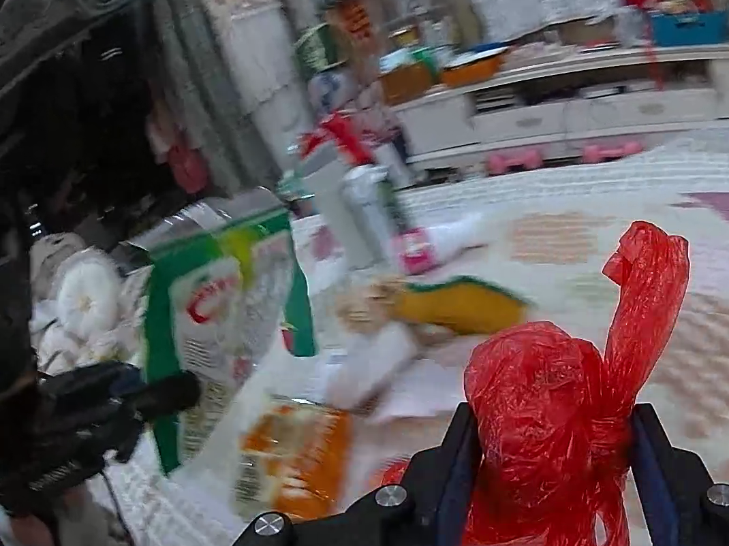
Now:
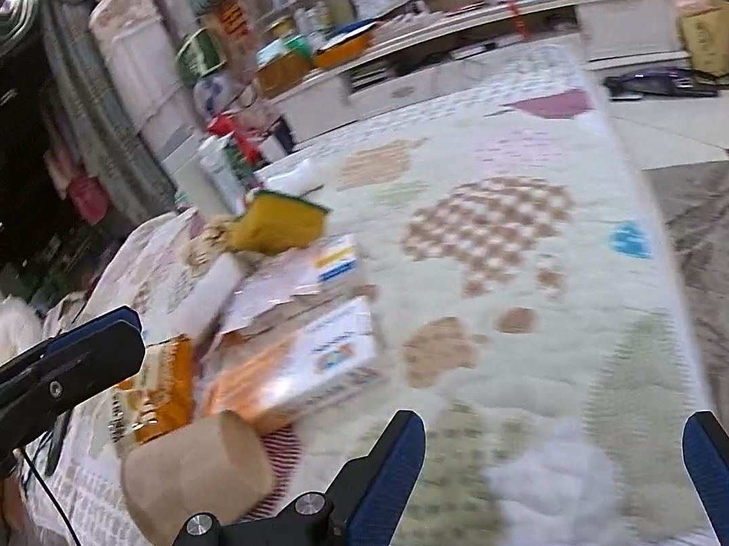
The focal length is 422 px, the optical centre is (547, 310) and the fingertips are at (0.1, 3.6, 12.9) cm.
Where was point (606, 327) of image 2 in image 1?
out of view
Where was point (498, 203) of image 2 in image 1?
[712, 331]
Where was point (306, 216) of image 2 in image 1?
[507, 310]
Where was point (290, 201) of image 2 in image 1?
[495, 295]
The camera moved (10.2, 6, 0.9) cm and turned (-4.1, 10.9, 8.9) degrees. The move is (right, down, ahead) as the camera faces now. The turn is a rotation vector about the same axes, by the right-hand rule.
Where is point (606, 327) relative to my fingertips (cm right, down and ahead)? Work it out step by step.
In image 1: out of view, so can't triangulate
Depth ≈ 22.2 cm
Right of the camera = (x - centre x) · depth / focal length = (606 - 547) · 22.2 / 422 = 3.1 cm
Down from the camera = (y - centre y) · depth / focal length = (327 - 310) · 22.2 / 422 = 0.9 cm
From the fingertips = (right, down, depth) - fingertips = (3.1, 0.9, 22.2) - (0.1, 3.6, 12.9) = (3.0, -2.7, 9.3) cm
If I closed now, would that point be between the fingertips? no
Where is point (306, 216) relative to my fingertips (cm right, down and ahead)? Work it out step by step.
In image 1: (507, 310)
Lens distortion: too large to triangulate
Depth ≈ 28.2 cm
Right of the camera ≈ -18.6 cm
Down from the camera ≈ -7.3 cm
From the fingertips = (right, down, depth) - fingertips = (-18.6, -7.3, 28.2) - (0.1, 3.6, 12.9) = (-18.7, -10.9, 15.3) cm
If I closed now, would that point be between the fingertips? no
